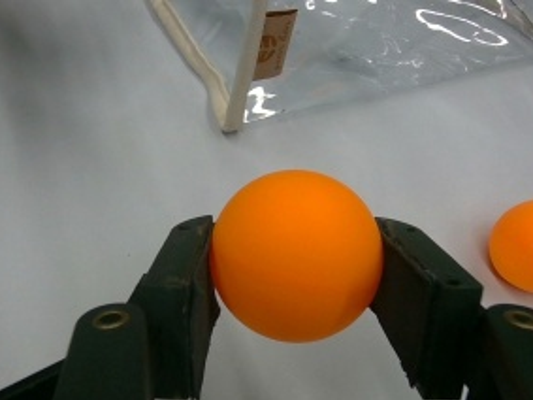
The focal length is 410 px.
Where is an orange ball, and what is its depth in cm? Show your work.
Position in the image: (296, 238)
Endpoints: (209, 255), (381, 255)
Apparent size = 381 - 209 = 172 px
Real size ≈ 3.3 cm
Depth = focal length * real size / apparent size = 410 * 3.3 / 172 = 7.9 cm
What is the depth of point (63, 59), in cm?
22.0
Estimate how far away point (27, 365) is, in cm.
14.1
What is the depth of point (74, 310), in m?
0.153
